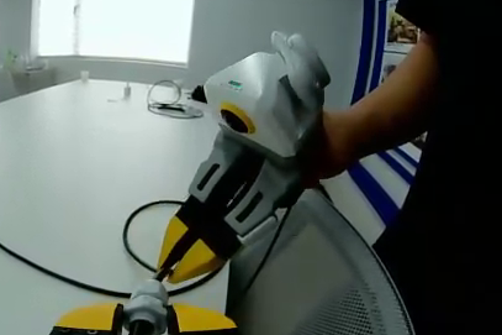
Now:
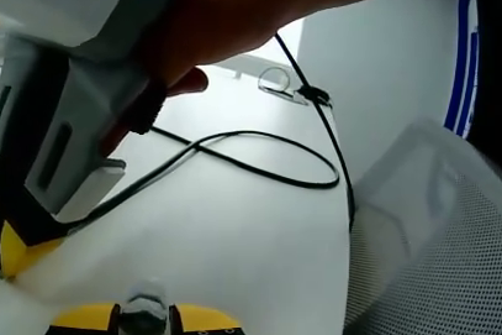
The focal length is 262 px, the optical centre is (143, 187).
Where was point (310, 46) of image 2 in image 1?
[199, 39]
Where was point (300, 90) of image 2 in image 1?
[193, 95]
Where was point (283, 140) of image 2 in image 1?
[165, 208]
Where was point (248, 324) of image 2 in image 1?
out of view
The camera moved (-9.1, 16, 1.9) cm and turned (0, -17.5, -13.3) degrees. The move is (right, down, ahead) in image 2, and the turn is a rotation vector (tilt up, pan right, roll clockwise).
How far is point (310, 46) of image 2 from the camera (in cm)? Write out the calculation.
In image 1: (199, 39)
Lens distortion: too large to triangulate
Depth ≈ 174.7 cm
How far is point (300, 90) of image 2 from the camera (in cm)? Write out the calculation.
In image 1: (193, 95)
Lens distortion: too large to triangulate
Depth ≈ 137.0 cm
